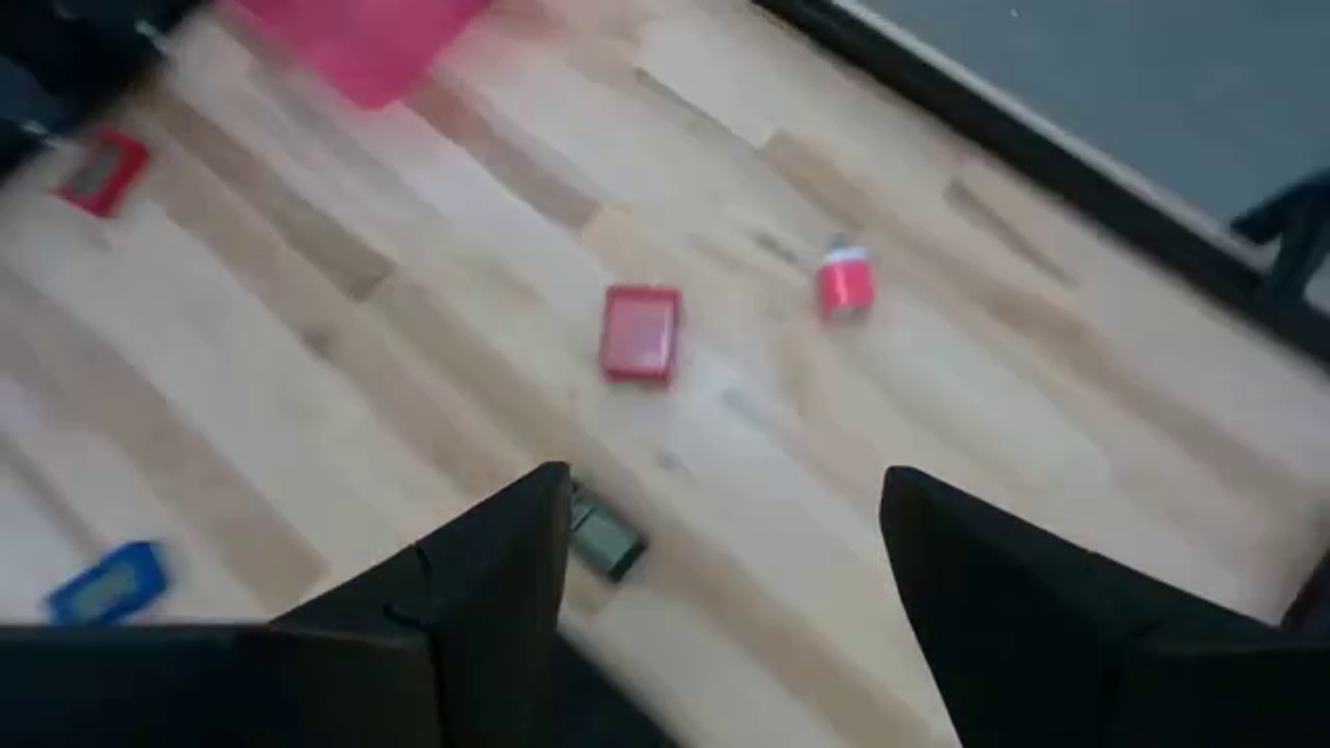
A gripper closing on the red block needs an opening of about 1.8 inches.
